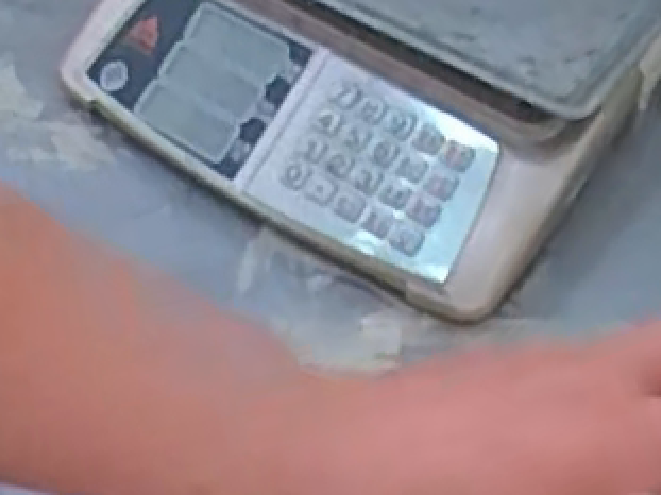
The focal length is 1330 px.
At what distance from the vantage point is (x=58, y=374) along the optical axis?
0.31m

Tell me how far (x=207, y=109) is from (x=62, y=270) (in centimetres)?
55.2

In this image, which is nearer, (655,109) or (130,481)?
(130,481)

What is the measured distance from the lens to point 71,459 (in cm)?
32.0

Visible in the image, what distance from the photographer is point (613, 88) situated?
801 millimetres

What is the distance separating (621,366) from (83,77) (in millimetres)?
594

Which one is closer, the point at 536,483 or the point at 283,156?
the point at 536,483

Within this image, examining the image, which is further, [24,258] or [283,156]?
[283,156]

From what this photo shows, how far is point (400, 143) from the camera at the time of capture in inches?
31.70

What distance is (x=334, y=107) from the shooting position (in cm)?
81.8

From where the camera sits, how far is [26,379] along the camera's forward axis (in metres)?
0.31

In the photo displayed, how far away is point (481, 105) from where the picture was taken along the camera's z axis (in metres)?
0.80

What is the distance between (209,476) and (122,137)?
57.7 cm

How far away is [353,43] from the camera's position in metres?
0.82

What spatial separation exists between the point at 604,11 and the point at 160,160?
29.9cm

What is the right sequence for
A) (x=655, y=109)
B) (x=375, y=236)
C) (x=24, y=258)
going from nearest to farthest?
(x=24, y=258) → (x=375, y=236) → (x=655, y=109)

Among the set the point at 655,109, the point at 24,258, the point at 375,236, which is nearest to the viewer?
the point at 24,258

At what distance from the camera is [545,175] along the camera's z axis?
2.604ft

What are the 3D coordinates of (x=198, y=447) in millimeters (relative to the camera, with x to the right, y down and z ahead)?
(-32, 48, 322)

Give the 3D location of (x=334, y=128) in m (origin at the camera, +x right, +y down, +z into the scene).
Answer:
(0.003, -0.073, 0.815)

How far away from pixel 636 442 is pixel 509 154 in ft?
1.53

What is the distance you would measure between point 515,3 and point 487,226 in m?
0.14

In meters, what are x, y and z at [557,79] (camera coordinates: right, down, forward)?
(0.136, -0.101, 0.798)
